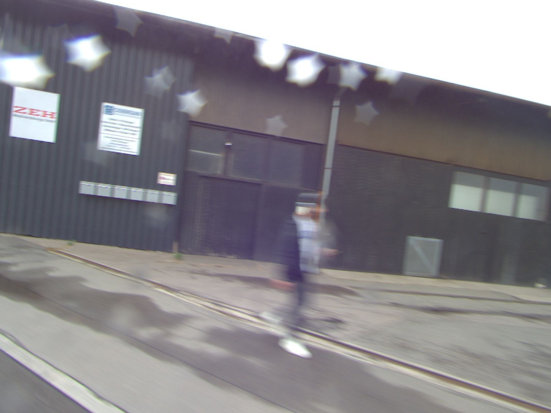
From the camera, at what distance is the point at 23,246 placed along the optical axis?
7.33 metres

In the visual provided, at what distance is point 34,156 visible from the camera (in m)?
8.45

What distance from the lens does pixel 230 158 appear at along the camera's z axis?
10070mm

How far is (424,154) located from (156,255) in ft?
29.5

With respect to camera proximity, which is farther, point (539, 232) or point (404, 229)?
point (539, 232)

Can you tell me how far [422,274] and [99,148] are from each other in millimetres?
10634

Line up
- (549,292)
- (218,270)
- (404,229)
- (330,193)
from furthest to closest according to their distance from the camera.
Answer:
(549,292) > (404,229) > (330,193) > (218,270)

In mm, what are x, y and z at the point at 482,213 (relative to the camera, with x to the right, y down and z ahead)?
(7231, 239, 12248)

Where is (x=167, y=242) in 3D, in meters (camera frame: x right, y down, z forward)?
(-3.03, 0.97, 9.36)

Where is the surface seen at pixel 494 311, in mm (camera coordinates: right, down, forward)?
(5370, 2494, 8552)

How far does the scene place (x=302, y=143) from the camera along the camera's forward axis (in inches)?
415

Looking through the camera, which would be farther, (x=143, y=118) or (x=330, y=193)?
(x=330, y=193)

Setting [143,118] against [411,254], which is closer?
[143,118]

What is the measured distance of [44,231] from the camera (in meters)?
8.53

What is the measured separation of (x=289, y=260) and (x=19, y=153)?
833 cm

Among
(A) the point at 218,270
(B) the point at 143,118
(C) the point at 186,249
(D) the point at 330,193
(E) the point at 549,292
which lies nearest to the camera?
(A) the point at 218,270

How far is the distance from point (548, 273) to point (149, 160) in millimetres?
14572

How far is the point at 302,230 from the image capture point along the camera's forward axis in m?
3.79

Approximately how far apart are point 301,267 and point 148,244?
6738 mm

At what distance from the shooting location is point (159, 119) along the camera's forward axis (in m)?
9.22

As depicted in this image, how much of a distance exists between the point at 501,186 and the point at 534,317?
17.9 feet

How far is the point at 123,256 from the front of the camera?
27.0 ft

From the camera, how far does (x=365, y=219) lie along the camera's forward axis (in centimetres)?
1096
